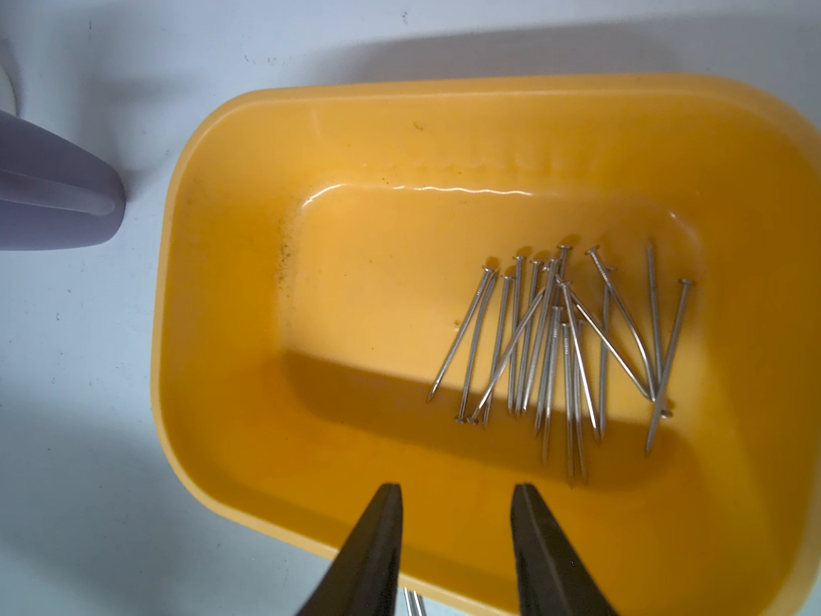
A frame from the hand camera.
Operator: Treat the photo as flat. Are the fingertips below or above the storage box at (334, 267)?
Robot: below
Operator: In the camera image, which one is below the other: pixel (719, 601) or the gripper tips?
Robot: pixel (719, 601)
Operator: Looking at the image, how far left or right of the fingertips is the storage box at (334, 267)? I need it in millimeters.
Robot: left by 71 mm
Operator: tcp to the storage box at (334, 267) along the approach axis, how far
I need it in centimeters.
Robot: 12.3 cm
